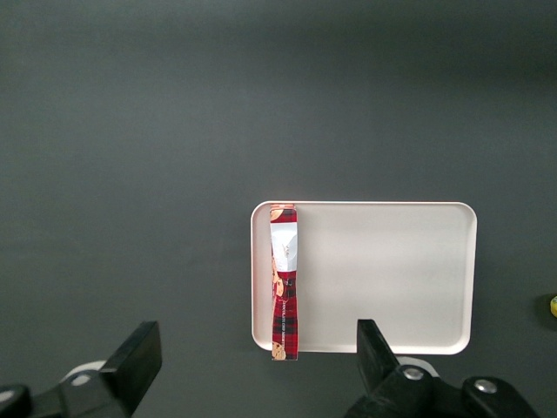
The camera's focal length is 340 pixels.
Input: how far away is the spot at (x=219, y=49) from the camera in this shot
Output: 54.8 cm
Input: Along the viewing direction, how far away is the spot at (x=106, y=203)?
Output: 57.3 cm
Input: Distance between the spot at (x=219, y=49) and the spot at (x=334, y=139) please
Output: 23.9 cm
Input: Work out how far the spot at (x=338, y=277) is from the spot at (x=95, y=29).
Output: 57.3 cm
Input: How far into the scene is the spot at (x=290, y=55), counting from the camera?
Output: 54.8 cm
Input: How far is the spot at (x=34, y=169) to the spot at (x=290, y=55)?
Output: 47.5 cm
